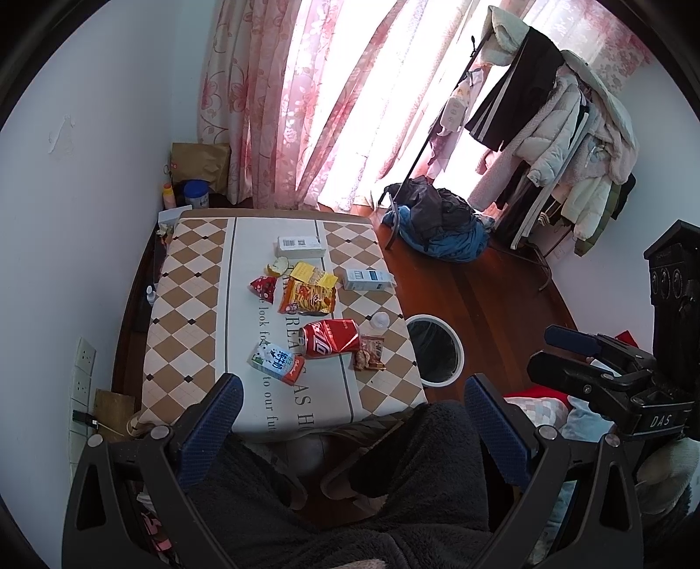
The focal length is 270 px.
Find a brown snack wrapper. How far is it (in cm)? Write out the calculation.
Location: (370, 352)
Edge pixels: (369, 335), (369, 370)
Apparent span = 370 - 335 = 35 px
Physical span ~ 7.4 cm
Distance from the camera = focal length * physical span / apparent span = 270 * 7.4 / 35 = 57.1 cm
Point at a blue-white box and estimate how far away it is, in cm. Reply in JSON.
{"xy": [366, 279], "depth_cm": 62.8}
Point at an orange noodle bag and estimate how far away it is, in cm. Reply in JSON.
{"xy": [309, 298], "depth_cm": 57.1}
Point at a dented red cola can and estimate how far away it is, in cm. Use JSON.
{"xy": [331, 344], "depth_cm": 48.9}
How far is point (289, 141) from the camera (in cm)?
101.4
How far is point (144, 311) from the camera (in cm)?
86.0
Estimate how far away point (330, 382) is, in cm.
49.8
